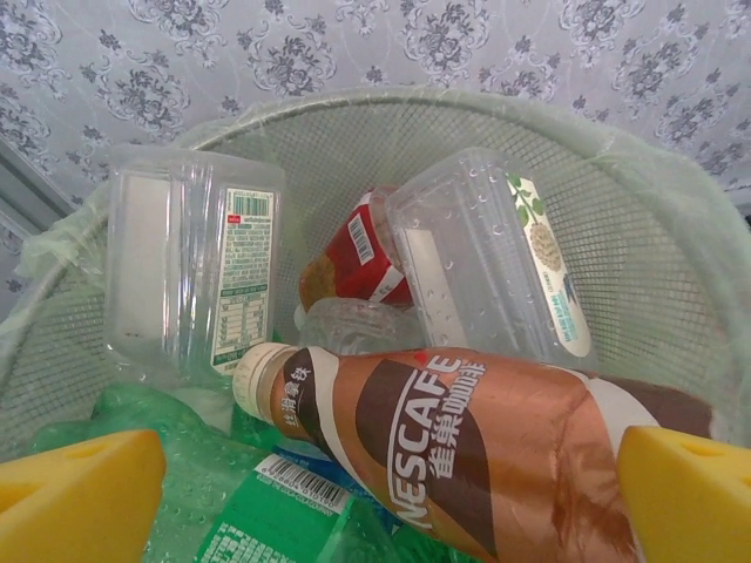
what in-plane offset gets the end effector aligned with the green bottle at 270,516 in the wrist cam view
In cm, please. Roughly is fine.
3 cm to the left, 5 cm down.
The red bottle at 358,253: still ahead of the fingertips after they advance 30 cm in the direction they face? (Y/N)
N.
The red bottle at 358,253 sits on which side of the fingers, left or right?
Left.
fingertips to the green bottle at 270,516, forward component along the tool axis only? In cm, please. Roughly is fine.
2 cm.
Which direction and how far sideways to align the fingertips with the brown Nescafe bottle at 469,453? In cm, please. Roughly is fine.
2 cm to the right.
Suppose you drive the end effector forward by 3 cm. Would you still come up short of the brown Nescafe bottle at 469,453? (Y/N)
N.
